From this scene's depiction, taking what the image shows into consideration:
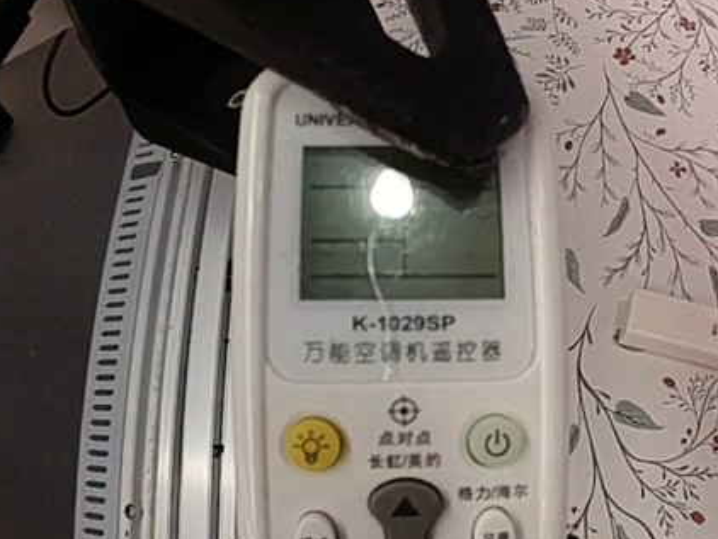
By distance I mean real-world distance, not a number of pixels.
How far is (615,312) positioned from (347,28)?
306 mm

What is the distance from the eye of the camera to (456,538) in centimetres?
7.4

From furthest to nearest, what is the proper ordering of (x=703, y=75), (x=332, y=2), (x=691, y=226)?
(x=703, y=75) > (x=691, y=226) > (x=332, y=2)

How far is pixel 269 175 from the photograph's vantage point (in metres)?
0.08

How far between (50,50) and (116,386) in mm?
420

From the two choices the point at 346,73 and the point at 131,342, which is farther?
the point at 131,342

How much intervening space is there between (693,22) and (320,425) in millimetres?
487

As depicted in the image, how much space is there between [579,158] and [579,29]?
0.424 ft

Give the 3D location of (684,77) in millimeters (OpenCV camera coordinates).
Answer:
(249, -149, 381)

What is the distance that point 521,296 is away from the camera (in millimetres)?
80

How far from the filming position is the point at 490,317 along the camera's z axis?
7.9 centimetres

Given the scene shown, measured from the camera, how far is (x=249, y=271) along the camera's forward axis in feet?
0.26

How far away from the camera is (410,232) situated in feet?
0.26

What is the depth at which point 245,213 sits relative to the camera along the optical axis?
0.266 feet

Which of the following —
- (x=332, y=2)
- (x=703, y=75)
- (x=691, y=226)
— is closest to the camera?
(x=332, y=2)

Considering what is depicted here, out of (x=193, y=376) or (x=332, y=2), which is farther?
(x=193, y=376)

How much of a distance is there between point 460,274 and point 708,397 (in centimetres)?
29.8

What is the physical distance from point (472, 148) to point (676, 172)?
34.7cm

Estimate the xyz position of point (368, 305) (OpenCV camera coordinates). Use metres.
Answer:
(0.001, 0.005, 0.079)

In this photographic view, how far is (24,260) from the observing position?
0.45 meters

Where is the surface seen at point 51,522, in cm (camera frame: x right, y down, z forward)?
(-22.3, 18.0, 35.1)

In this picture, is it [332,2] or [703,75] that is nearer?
[332,2]

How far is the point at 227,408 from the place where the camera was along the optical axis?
0.36m
